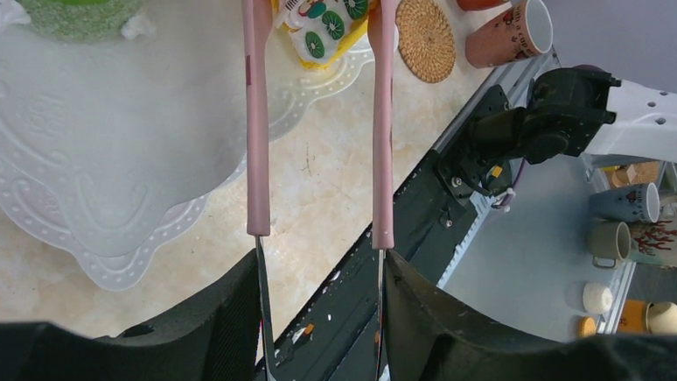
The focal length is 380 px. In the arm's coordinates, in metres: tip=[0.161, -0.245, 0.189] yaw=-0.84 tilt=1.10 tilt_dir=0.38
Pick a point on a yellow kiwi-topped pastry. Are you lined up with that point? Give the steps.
Yellow kiwi-topped pastry: at (322, 31)
Going straight down, the gripper lands at: (196, 257)
Offset right in the picture ~ -0.001 m
Offset up in the picture ~ 0.096 m
Picture right, in the arm's axes = (cos(yaw), sin(yaw)) = (cos(-0.84), sin(-0.84)) = (0.667, -0.745)
Picture up, in the arm's axes = (-sin(yaw), cos(yaw)) = (0.745, 0.667)
Move = offset right * picture right + offset up * picture up = -0.001 * (0.667, -0.745) + 0.096 * (0.745, 0.667) = (0.071, 0.065) m
Target = tip + move = (0.161, -0.245) + (0.071, 0.065) = (0.232, -0.180) m
Distance to move = sqrt(0.071**2 + 0.065**2) = 0.096 m
Lined up (within 0.02 m)? 0.096 >= 0.02, so no
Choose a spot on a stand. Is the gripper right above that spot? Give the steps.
Stand: at (77, 132)
Going straight down, the gripper lands at: (196, 257)
Offset right in the picture ~ -0.085 m
Offset up in the picture ~ 0.045 m
Picture right, in the arm's axes = (cos(yaw), sin(yaw)) = (cos(-0.84), sin(-0.84)) = (0.667, -0.745)
Picture up, in the arm's axes = (-sin(yaw), cos(yaw)) = (0.745, 0.667)
Move = offset right * picture right + offset up * picture up = -0.085 * (0.667, -0.745) + 0.045 * (0.745, 0.667) = (-0.023, 0.093) m
Target = tip + move = (0.161, -0.245) + (-0.023, 0.093) = (0.138, -0.152) m
Distance to move = sqrt((-0.023)**2 + 0.093**2) = 0.096 m
Lined up (within 0.02 m)? 0.096 >= 0.02, so no
